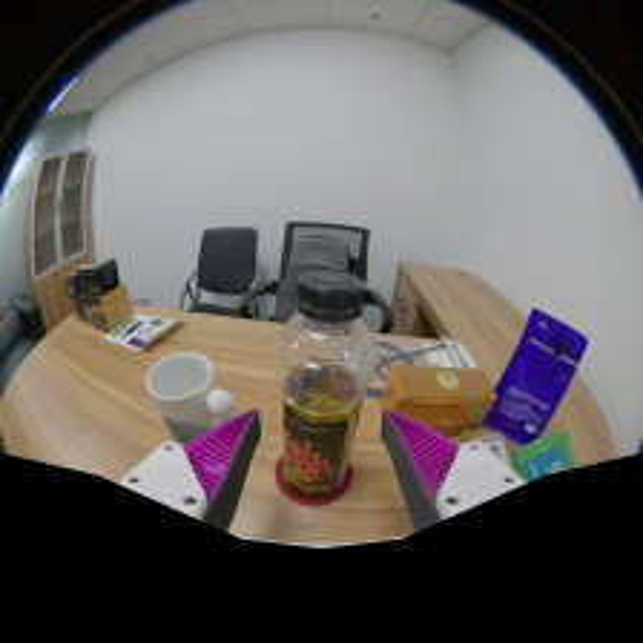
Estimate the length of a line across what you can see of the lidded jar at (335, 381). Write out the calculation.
Actual span ≈ 5.3 cm
Edges: (282, 381), (368, 381)
Span in pixels = 368 - 282 = 86 px
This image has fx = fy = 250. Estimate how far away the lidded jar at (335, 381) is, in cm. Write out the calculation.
Distance = focal length · actual span / span in pixels = 250 · 5.3 / 86 = 15.4 cm
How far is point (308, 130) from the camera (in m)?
1.24
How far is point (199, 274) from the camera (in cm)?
139.7
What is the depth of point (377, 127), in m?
1.19
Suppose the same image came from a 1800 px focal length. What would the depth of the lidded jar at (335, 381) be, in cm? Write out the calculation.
Distance = focal length · actual span / span in pixels = 1800 · 5.3 / 86 = 110.9 cm
